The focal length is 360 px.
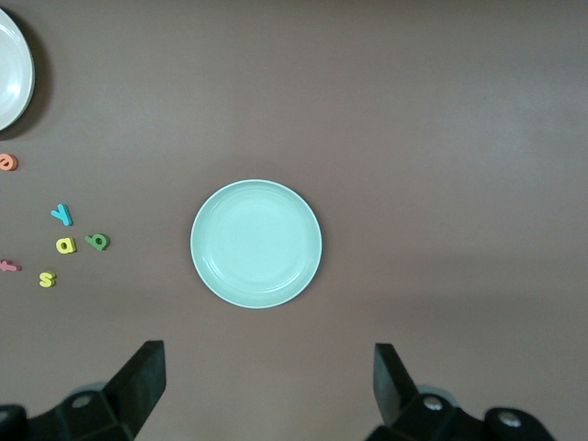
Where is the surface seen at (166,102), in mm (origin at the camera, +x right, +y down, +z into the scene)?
(-196, -181, 536)

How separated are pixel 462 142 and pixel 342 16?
25.7 cm

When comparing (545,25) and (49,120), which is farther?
(49,120)

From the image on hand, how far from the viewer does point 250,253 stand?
0.560m

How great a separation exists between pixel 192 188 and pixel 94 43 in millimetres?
259

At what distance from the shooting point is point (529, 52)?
0.512 m

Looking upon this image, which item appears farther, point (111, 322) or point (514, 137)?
point (111, 322)

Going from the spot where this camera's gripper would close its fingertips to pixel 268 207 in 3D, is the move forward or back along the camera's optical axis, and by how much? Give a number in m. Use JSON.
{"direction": "forward", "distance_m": 0.384}

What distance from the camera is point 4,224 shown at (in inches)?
22.46

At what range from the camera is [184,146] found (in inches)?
21.45

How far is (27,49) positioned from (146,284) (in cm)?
38.7

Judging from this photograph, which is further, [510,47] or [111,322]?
[111,322]

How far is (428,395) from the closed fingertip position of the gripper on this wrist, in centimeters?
7.6

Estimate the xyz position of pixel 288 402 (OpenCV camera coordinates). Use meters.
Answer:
(-0.012, 0.306, 0.598)

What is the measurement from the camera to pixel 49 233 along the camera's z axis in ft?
1.872

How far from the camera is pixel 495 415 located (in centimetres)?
9.8

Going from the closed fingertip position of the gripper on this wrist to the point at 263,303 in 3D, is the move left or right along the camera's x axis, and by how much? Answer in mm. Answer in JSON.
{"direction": "left", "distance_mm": 41}

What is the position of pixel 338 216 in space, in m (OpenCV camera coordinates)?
(0.065, -0.009, 0.553)

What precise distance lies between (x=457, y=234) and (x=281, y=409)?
40.9cm

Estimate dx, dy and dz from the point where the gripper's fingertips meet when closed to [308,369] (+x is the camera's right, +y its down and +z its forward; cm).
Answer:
(3.1, 18.6, 42.5)

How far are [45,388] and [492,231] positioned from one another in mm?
789

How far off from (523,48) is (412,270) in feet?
1.194

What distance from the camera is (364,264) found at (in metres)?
0.562

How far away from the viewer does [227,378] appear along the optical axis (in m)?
0.596

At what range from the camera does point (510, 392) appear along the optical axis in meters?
0.584
